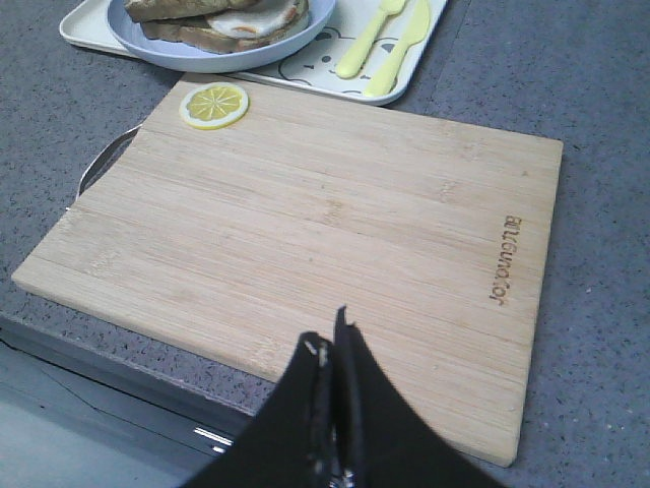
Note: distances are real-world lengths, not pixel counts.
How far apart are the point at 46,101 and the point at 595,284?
477 millimetres

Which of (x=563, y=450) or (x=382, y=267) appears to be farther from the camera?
(x=382, y=267)

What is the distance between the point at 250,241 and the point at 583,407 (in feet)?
0.735

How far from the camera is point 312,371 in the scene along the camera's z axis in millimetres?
92

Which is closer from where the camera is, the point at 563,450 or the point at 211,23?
the point at 563,450

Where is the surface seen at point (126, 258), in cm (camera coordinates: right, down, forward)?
(-13.3, 1.8, 34.3)

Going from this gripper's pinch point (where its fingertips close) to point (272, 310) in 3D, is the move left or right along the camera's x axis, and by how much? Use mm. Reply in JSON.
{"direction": "left", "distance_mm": 34}

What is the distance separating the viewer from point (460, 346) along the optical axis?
0.289m

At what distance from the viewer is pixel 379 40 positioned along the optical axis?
49.5 cm

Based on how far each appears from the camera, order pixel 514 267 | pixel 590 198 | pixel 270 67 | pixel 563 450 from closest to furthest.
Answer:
pixel 563 450
pixel 514 267
pixel 590 198
pixel 270 67

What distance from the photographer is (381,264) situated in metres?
0.325

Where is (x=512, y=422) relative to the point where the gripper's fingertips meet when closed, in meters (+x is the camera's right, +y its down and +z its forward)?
(0.096, 0.067, 0.147)

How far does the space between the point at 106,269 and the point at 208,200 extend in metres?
0.084

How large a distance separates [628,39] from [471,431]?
1.376 ft

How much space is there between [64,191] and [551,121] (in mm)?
399

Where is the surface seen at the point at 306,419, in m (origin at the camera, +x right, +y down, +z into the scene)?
(-0.002, 0.029, 0.077)

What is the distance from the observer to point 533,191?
352mm

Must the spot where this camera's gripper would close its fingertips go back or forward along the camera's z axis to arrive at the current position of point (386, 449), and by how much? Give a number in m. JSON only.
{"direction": "back", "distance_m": 0.048}

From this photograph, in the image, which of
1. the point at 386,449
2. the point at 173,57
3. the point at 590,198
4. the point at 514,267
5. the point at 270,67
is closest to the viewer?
the point at 386,449

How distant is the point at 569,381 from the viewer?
28.9 centimetres

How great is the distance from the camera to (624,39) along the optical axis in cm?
47.9

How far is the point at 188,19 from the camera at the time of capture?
0.472 meters

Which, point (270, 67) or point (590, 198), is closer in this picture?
point (590, 198)

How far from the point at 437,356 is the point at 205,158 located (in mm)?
230

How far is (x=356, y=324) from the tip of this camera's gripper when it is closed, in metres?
0.187

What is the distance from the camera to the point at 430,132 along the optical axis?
1.295 feet

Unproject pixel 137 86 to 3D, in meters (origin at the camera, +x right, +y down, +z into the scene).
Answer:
(-0.173, -0.136, 0.471)
